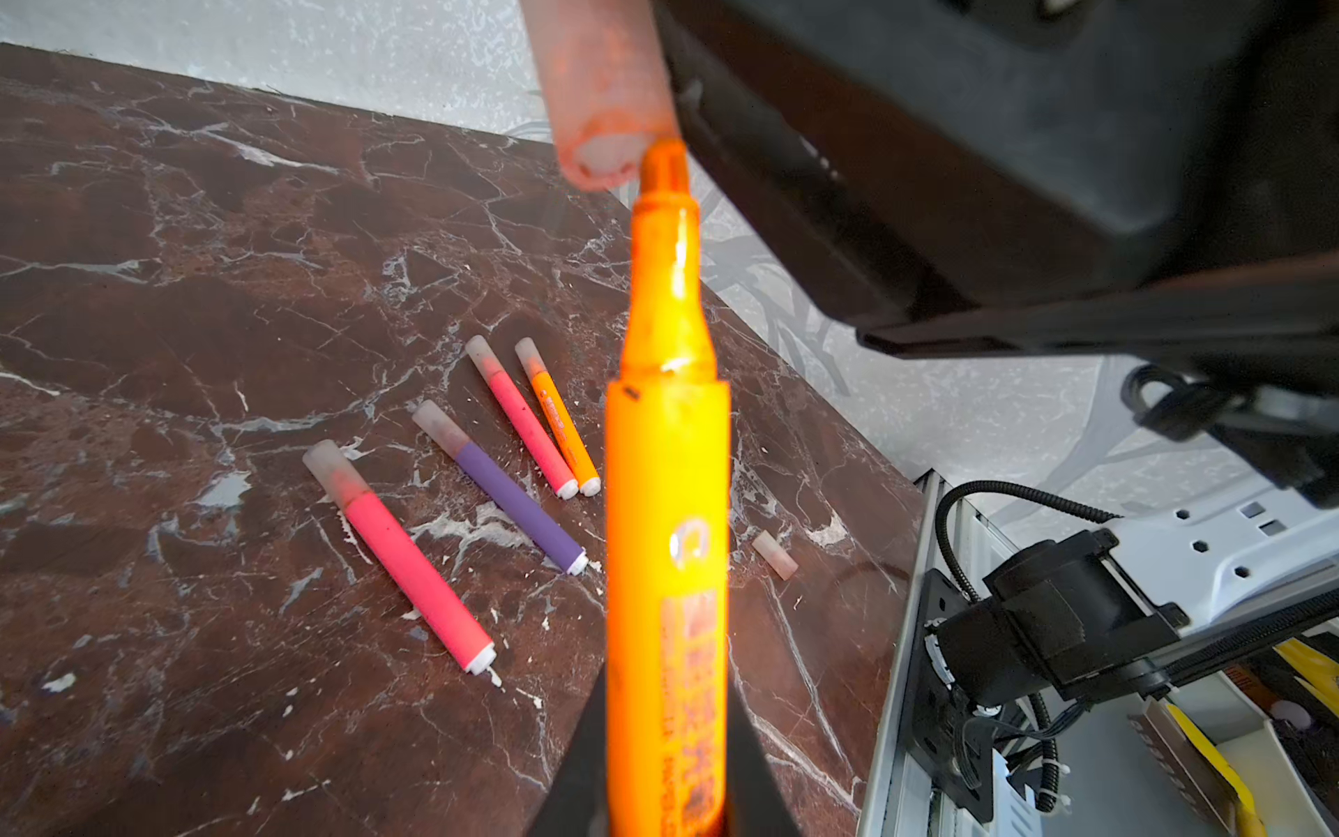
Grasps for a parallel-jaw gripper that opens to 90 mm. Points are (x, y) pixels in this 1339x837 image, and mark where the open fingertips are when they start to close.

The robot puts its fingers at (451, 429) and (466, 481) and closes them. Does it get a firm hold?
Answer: No

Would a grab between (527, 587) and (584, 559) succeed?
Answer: No

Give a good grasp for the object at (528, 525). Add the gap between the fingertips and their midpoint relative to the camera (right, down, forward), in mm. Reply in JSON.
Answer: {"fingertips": [[474, 509], [517, 478]], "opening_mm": 35, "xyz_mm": [-102, 43, 281]}

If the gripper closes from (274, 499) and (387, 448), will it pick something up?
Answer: No

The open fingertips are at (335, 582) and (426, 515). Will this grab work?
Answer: Yes

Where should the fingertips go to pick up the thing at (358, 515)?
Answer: [[354, 580], [427, 535]]

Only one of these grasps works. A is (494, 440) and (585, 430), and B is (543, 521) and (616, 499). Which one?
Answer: A

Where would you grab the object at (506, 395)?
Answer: [[492, 422], [572, 414]]

